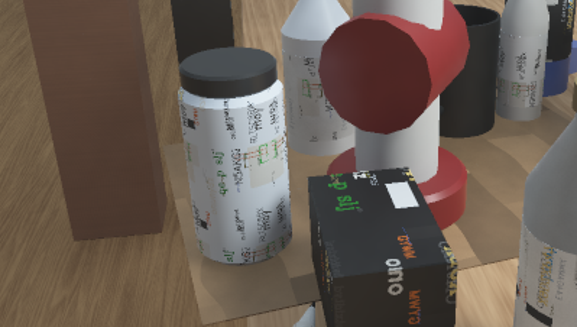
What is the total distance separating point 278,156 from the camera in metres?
0.525

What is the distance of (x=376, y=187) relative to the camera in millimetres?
503

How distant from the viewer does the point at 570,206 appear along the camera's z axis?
0.339 metres

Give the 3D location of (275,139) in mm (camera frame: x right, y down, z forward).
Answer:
(-8, -16, 517)

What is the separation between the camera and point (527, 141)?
706 mm

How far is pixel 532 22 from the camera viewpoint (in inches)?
27.62

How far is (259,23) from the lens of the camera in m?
1.109

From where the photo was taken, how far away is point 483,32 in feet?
2.220

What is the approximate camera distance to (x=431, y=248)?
17.05 inches

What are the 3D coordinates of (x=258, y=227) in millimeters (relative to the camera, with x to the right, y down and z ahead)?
(-20, 44, 534)

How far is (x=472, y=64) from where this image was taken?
688mm
